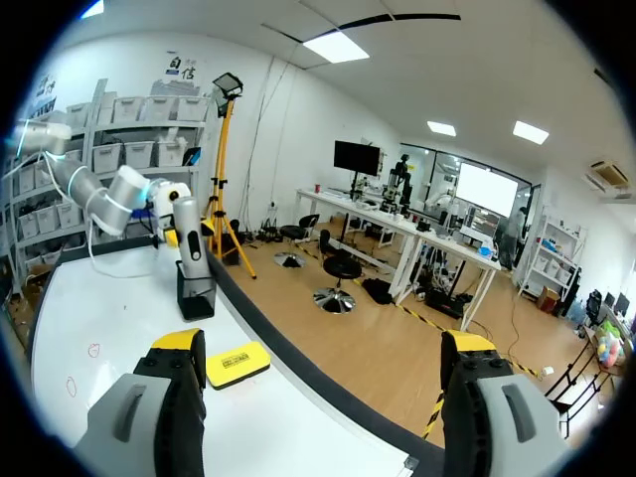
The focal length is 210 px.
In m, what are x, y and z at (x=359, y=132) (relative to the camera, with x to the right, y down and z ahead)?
(0.741, -2.285, 3.865)

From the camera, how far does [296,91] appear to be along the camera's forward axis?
8.229ft

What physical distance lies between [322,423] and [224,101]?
2459 mm

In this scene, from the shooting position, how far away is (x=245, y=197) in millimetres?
2630

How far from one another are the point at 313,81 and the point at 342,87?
654 millimetres

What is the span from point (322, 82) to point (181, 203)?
11.761 feet

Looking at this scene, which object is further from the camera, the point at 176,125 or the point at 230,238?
the point at 230,238

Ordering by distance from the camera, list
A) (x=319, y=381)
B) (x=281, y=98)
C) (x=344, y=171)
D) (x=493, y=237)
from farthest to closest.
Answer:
(x=344, y=171)
(x=281, y=98)
(x=493, y=237)
(x=319, y=381)

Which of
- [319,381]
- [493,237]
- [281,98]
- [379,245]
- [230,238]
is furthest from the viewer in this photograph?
[379,245]

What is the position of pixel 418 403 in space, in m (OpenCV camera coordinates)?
(0.577, 0.971, 0.889)

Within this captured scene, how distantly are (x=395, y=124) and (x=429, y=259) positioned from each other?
144.12 inches

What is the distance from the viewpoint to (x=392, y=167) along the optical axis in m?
5.29

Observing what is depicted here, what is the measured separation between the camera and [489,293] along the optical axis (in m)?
2.36

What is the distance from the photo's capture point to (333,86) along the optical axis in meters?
2.94

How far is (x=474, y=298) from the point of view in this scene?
1.70 meters

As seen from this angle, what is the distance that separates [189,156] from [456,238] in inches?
105.39

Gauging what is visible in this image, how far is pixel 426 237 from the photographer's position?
1586mm

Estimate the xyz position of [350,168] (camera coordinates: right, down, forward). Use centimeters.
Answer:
(33.6, -93.3, 248.9)

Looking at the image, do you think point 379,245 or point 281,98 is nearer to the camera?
point 281,98

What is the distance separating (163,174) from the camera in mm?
1688

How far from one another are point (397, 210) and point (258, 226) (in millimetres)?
1985

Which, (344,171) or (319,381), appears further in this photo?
(344,171)

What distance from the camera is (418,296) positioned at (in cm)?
208.1
